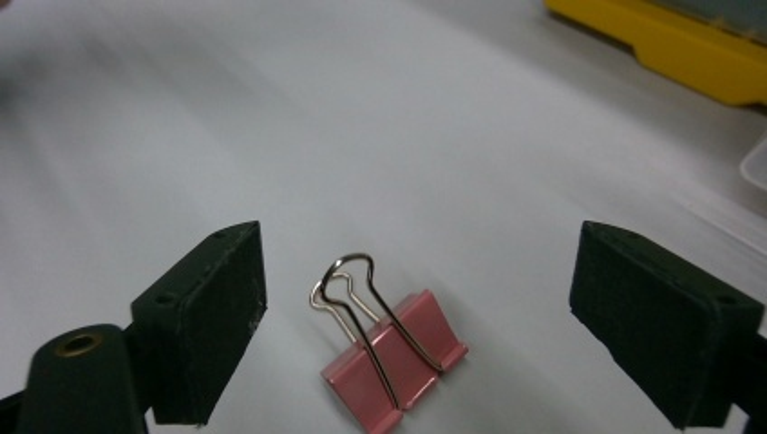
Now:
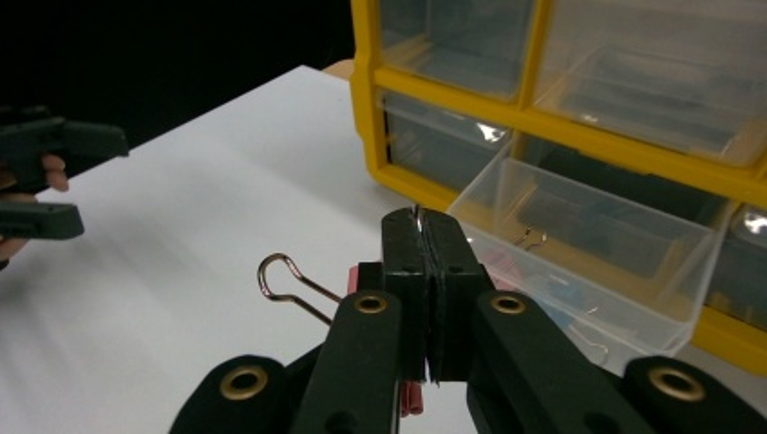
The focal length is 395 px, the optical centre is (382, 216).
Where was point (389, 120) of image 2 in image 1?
out of view
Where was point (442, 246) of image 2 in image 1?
on the gripper
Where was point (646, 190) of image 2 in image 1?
out of view
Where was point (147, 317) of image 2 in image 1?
[195, 156]
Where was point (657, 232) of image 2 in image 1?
out of view
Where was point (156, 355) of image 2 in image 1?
[211, 213]
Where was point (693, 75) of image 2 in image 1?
out of view
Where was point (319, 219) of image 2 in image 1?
[456, 51]
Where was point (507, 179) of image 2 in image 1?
out of view
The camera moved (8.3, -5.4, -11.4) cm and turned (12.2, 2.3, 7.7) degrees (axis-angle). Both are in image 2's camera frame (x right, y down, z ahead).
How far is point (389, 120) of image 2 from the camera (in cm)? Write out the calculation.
Same point in image 1: out of view, so can't triangulate
Depth ≈ 33.7 cm
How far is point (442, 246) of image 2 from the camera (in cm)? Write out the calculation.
Same point in image 1: it moves with the camera, so can't triangulate
Depth ≈ 9.1 cm
